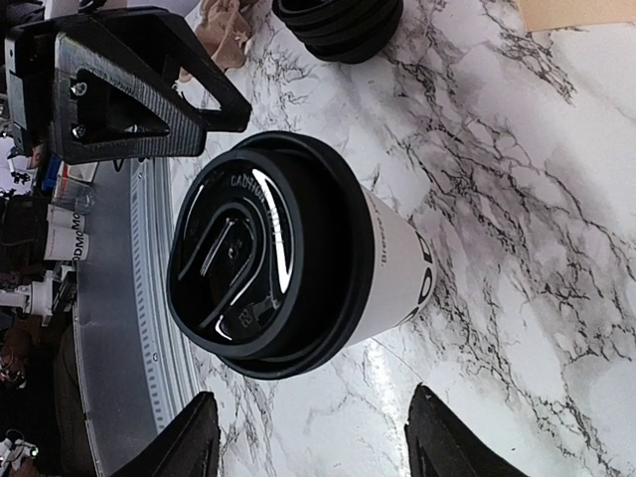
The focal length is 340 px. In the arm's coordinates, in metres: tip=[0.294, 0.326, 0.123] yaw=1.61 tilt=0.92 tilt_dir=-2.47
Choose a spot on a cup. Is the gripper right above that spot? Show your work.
Cup: pixel (294, 265)
Spot straight below the gripper: (431, 362)
Error right in the image ≈ 0.005 m (measured parallel to the ground, though from here the point appears left of the landing spot)
Error up in the image ≈ 0.042 m
Image right, in the arm's axes = (cos(yaw), sin(yaw)) = (cos(1.61), sin(1.61)) = (-0.039, 0.999)
Image up, in the arm's axes = (-sin(yaw), cos(yaw)) = (-0.999, -0.039)
Move = error right * image right + error up * image up = 0.005 * (-0.039, 0.999) + 0.042 * (-0.999, -0.039) = (-0.042, 0.003) m
New position = tip + move = (0.294, 0.326) + (-0.042, 0.003) = (0.252, 0.329) m
Length of the move = sqrt((-0.042)^2 + 0.003^2) = 0.042 m
Lined up (within 0.02 m)? 0.042 >= 0.02, so no
